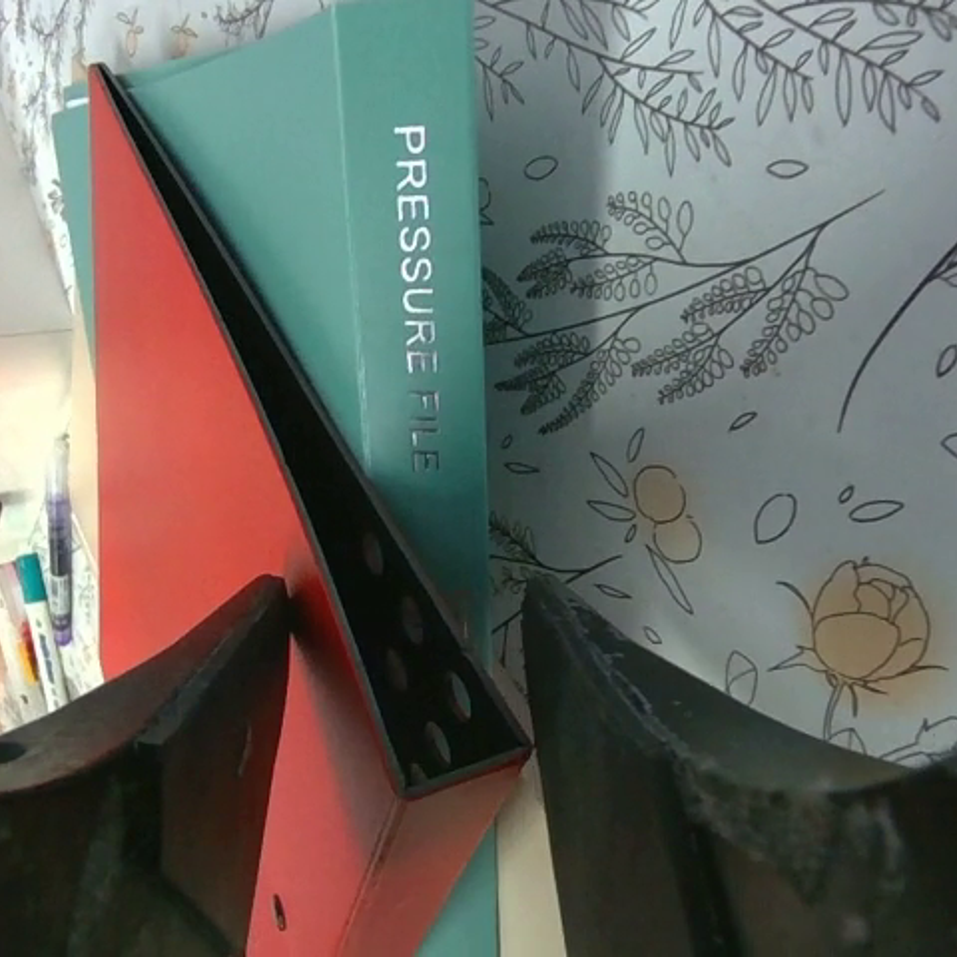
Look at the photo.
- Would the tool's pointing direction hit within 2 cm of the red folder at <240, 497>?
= nope
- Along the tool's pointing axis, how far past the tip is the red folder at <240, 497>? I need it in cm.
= 2.2
